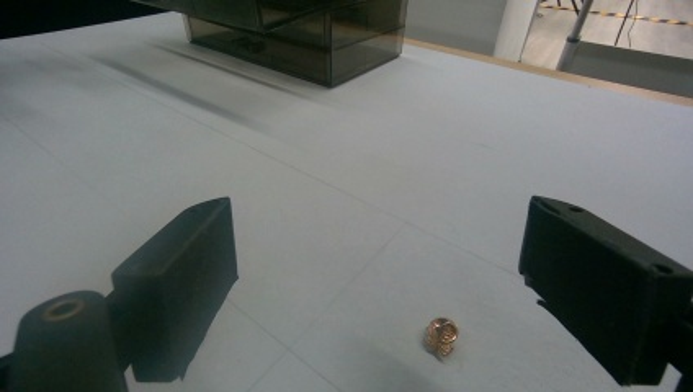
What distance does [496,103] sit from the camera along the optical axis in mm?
324

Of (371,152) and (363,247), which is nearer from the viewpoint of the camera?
(363,247)

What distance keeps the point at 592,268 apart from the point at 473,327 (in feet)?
0.28

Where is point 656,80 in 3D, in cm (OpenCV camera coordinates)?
(113.7, -42.1, 129.4)

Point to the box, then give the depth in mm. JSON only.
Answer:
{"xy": [311, 31], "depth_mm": 317}

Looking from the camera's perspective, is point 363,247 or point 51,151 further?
point 51,151

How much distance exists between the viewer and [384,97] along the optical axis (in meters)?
0.33

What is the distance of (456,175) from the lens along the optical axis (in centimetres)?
23.5

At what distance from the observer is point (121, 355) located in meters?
0.07

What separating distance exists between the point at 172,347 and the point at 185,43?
0.46 metres

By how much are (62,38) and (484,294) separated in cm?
55.4

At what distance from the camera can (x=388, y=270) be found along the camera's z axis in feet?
0.56

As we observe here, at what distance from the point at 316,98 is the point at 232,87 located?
0.08 meters

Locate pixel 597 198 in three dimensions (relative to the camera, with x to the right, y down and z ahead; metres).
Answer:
(0.157, 0.002, 0.220)

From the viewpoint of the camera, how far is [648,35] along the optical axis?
8.955 feet

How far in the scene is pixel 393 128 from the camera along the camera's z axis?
0.28m

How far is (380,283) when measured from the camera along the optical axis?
0.546 feet

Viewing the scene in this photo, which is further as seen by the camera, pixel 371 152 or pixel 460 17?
pixel 460 17
